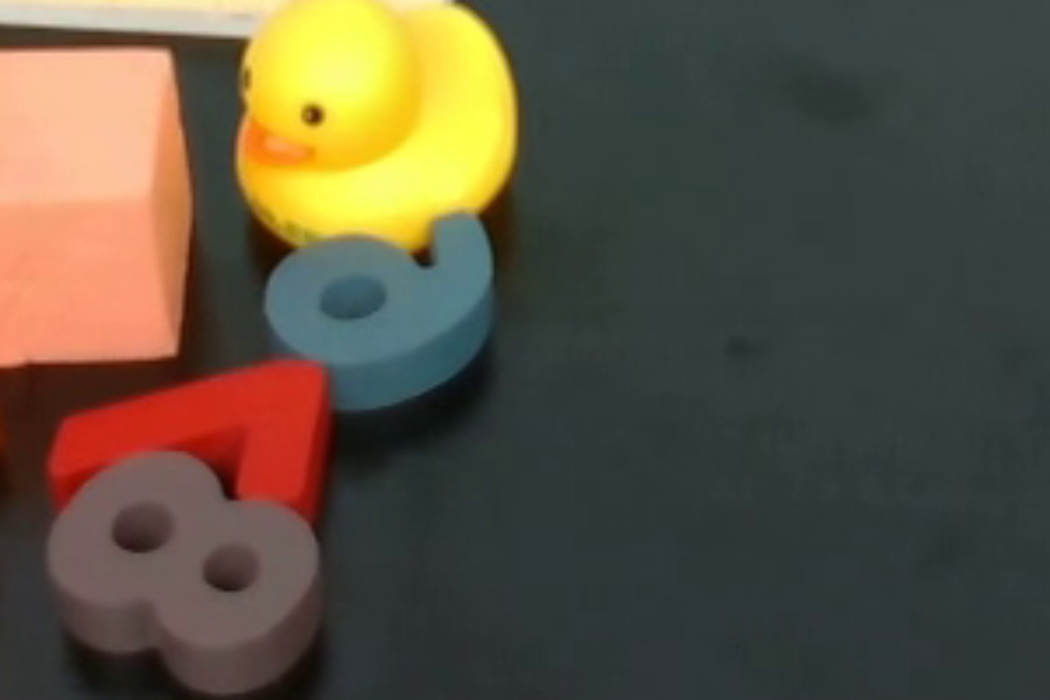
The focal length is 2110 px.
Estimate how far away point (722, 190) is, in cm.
30.5
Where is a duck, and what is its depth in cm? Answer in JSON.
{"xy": [372, 120], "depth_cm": 27.6}
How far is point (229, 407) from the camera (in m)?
0.259
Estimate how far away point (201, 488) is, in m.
0.251
